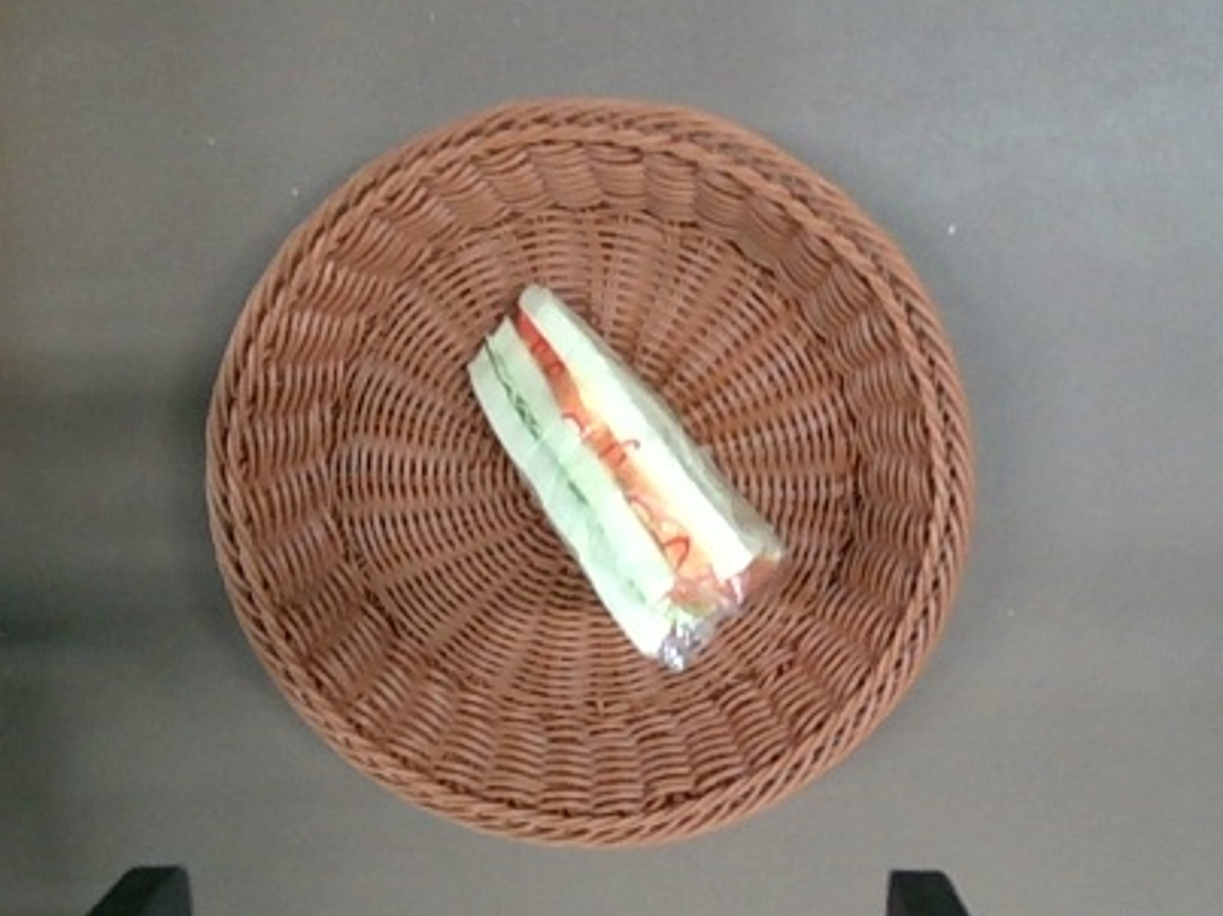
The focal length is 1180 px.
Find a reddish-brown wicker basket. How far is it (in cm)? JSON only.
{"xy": [408, 599], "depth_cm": 50.7}
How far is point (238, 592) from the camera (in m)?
0.465
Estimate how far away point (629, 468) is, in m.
0.403
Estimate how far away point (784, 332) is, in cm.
47.4
